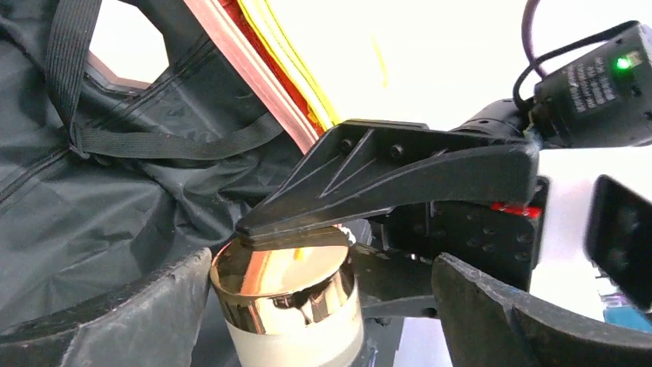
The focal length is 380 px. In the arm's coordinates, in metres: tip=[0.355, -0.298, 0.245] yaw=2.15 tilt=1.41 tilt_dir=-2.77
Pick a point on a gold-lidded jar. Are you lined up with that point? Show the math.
Gold-lidded jar: at (285, 287)
Spot straight below the gripper: (320, 257)
Error right in the image ≈ -0.017 m
Error up in the image ≈ -0.015 m
Image right, in the arm's axes = (cos(yaw), sin(yaw)) = (cos(2.15), sin(2.15)) = (-0.547, 0.837)
Image up, in the arm's axes = (-sin(yaw), cos(yaw)) = (-0.837, -0.547)
Move = error right × image right + error up × image up = -0.017 × (-0.547, 0.837) + (-0.015) × (-0.837, -0.547) = (0.022, -0.006) m
Target = tip + move = (0.355, -0.298) + (0.022, -0.006) = (0.377, -0.304) m
Distance to move = √(0.022² + (-0.006)²) = 0.023 m
Lined up (within 0.02 m)? 0.023 ≥ 0.02, so no
